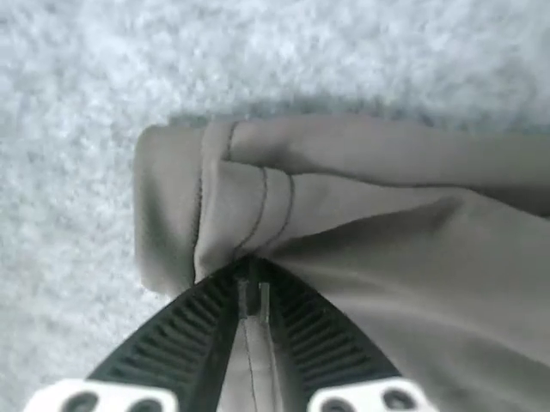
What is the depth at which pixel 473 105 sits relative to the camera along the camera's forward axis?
0.102m

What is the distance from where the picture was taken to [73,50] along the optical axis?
101 mm

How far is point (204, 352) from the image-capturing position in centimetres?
8.9

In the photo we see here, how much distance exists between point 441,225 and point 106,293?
0.128m

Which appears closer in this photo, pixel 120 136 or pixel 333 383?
pixel 333 383

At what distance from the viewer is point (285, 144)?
4.18 inches

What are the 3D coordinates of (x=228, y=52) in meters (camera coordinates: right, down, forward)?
(-0.014, -0.039, 0.099)

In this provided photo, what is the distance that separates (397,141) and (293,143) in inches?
1.10

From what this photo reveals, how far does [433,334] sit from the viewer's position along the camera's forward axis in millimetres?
143

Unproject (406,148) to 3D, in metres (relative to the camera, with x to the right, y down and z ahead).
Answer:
(0.033, -0.016, 0.105)

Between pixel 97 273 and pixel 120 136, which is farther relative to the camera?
pixel 97 273

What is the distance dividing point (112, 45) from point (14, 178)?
0.061 m

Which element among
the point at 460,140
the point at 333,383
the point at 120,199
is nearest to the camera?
the point at 333,383

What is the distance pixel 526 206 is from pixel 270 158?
7.5cm

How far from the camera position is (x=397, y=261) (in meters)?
0.126

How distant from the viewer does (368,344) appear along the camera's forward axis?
0.298 feet

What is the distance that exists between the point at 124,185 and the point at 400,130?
0.086 m

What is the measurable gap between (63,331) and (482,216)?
0.574 ft

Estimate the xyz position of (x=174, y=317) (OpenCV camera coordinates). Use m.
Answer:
(-0.027, 0.028, 0.098)

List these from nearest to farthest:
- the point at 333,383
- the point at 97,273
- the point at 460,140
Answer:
the point at 333,383 → the point at 460,140 → the point at 97,273

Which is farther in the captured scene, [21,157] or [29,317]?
[29,317]

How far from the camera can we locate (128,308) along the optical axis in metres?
0.160

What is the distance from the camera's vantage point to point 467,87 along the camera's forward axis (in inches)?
3.94
